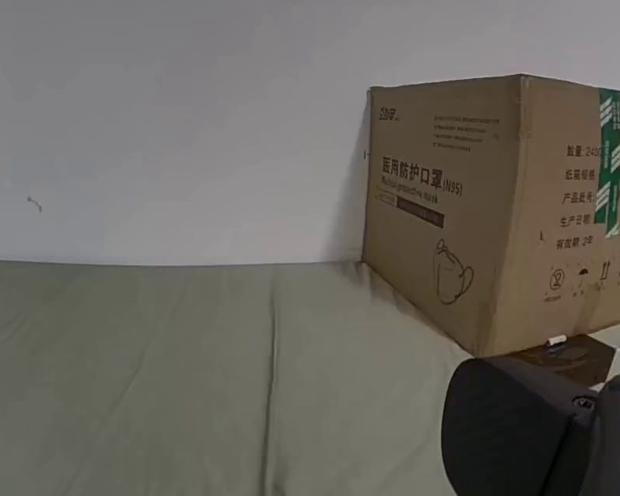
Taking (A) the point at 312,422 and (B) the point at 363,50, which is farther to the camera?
(B) the point at 363,50

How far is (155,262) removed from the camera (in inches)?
44.92

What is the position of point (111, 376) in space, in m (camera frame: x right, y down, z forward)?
(-0.292, 0.210, 0.626)

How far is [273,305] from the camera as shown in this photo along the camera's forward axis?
3.136 ft

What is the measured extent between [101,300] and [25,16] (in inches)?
29.67

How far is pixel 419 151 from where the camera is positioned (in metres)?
0.984

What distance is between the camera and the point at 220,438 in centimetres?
53.9

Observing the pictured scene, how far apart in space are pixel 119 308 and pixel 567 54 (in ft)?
5.326

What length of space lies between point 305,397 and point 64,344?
0.414 m

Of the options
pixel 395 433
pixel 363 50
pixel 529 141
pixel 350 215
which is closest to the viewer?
pixel 395 433

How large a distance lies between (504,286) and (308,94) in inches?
27.61

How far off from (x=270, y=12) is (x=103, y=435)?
40.27 inches

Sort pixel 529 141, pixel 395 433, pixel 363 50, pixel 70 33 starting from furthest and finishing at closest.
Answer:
pixel 363 50, pixel 70 33, pixel 529 141, pixel 395 433

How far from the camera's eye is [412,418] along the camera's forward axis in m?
0.612

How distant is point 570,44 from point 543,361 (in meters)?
1.188

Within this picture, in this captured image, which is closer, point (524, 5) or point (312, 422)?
point (312, 422)

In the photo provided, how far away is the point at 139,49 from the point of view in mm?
968

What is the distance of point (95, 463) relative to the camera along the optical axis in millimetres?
450

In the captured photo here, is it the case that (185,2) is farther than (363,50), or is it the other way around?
(363,50)

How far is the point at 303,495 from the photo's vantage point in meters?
0.463

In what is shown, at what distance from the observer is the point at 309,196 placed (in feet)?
4.014

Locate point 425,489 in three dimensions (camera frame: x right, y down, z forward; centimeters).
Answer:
(14.9, 28.4, 47.9)

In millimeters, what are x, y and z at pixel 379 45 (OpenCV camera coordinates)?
(216, -545, 1149)
